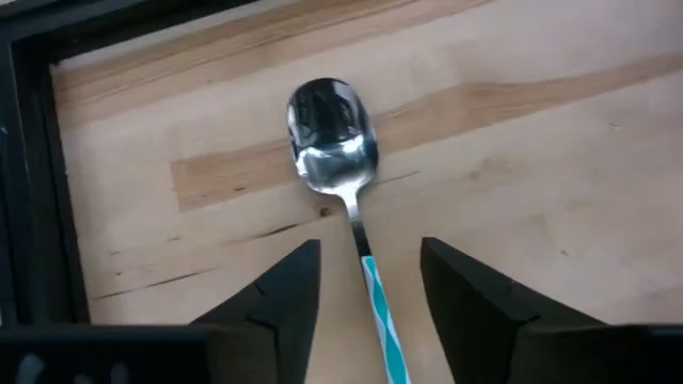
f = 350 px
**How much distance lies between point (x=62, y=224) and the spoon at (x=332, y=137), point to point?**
12.9 cm

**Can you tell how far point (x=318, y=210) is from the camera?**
15.6 cm

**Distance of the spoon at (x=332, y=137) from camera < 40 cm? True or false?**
true

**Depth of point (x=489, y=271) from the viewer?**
8.1 cm

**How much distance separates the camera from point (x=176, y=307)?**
15.4 cm

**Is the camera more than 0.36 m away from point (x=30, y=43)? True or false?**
false

